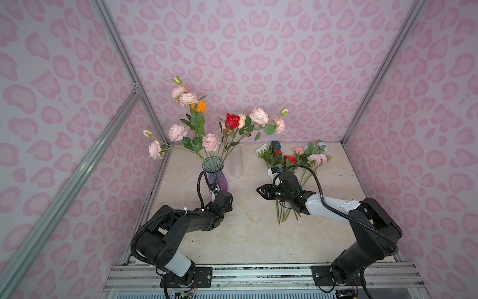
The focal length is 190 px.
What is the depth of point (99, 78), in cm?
73.3
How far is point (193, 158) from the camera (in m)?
0.82
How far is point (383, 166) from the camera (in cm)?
94.3
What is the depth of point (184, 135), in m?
0.74
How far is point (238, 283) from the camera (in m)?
0.73
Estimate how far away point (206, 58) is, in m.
0.88
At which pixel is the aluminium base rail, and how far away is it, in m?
(376, 275), 0.756 m
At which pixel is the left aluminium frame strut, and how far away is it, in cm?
(132, 68), 87.5 cm
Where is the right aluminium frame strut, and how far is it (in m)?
(416, 6), 0.708 m
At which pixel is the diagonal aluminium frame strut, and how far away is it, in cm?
(134, 98), 88.5 cm
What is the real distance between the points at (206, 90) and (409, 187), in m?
1.05
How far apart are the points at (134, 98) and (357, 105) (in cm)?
118.3
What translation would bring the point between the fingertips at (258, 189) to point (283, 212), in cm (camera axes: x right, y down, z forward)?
12.3, 12.0, 2.7
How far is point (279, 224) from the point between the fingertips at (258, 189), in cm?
19.2
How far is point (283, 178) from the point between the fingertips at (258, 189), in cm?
21.0
